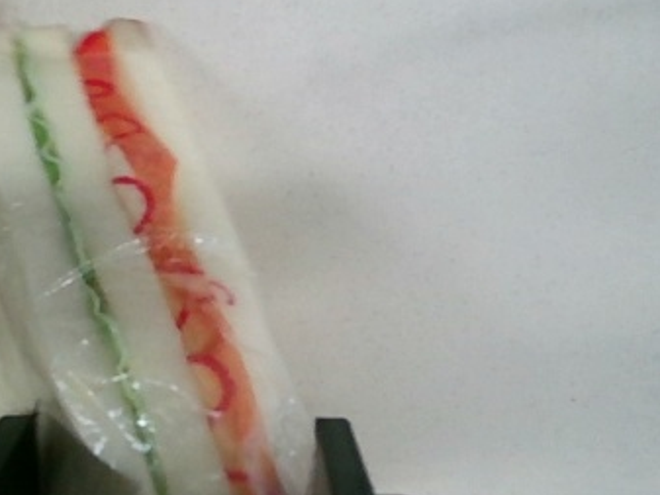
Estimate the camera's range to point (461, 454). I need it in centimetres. around 23.2cm
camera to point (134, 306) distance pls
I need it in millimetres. around 145mm
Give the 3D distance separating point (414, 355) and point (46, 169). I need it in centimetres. around 12.1cm
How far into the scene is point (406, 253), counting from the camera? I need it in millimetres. around 220mm
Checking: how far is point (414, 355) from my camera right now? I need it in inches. around 8.9in
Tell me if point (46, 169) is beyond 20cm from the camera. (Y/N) N
